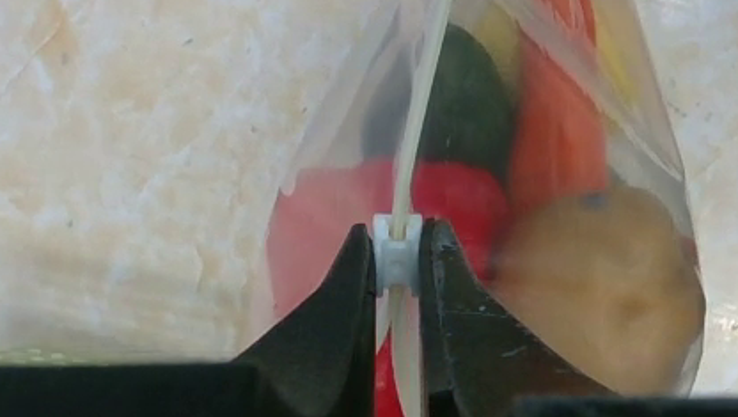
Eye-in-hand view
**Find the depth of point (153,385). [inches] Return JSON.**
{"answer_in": 1.4}

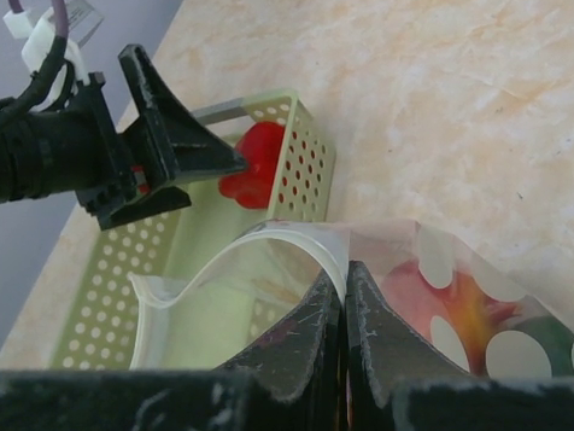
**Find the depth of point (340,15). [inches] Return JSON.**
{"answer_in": 23.3}

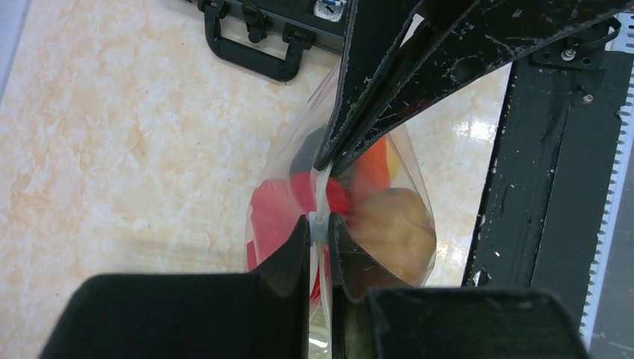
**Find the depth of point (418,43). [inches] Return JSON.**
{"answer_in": 3.7}

